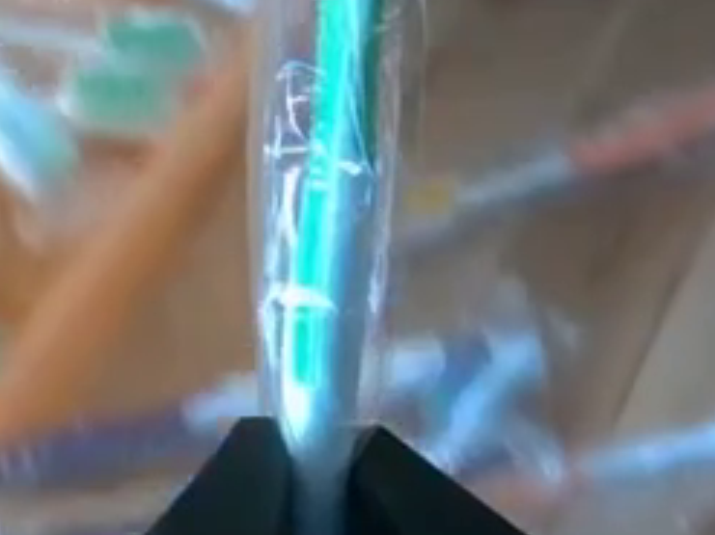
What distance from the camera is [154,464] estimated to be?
0.214 m

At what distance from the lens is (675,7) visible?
281mm

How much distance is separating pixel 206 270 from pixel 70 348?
0.047 meters

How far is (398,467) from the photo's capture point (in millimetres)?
92

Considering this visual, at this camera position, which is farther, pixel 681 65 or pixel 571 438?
pixel 681 65

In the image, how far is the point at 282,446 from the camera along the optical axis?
0.097m

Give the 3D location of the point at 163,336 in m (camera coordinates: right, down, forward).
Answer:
(-0.049, 0.018, 0.231)

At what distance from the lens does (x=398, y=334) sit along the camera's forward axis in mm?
240

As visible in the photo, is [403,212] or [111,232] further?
[403,212]

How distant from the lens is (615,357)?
0.803ft

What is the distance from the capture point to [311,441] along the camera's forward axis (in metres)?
0.091

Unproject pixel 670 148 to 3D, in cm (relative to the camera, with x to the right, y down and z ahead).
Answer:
(8.2, -3.1, 26.6)

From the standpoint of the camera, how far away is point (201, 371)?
9.03 inches

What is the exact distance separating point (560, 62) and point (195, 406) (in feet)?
0.455

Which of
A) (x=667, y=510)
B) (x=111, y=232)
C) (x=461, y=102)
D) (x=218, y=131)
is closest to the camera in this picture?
(x=111, y=232)

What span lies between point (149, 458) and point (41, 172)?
0.071m

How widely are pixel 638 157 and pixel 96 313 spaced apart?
150 millimetres
